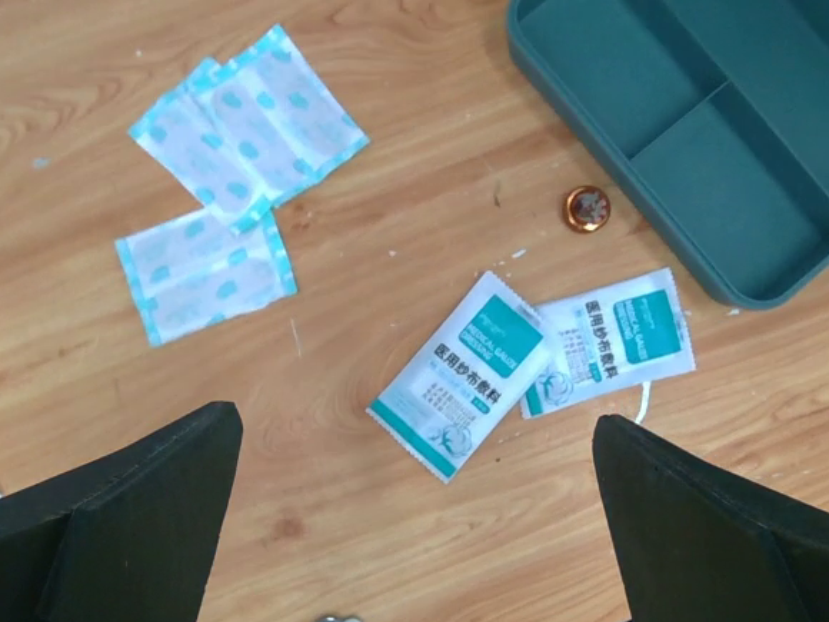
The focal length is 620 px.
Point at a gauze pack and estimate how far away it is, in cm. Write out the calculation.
Location: (622, 346)
Edge pixels: (583, 294), (611, 391)
Span in pixels = √((611 - 583)² + (391 - 294)²) = 101 px
Real span ≈ 5.6 cm
Distance = focal length · real span / span in pixels = 620 · 5.6 / 101 = 34.4 cm
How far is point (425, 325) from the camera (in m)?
0.343
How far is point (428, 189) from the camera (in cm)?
34.6
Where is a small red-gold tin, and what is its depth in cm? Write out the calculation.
Location: (589, 206)
Edge pixels: (565, 209), (611, 209)
Span in pixels = 611 - 565 = 46 px
Real span ≈ 2.5 cm
Distance = focal length · real span / span in pixels = 620 · 2.5 / 46 = 33.7 cm
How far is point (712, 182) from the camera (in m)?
0.345
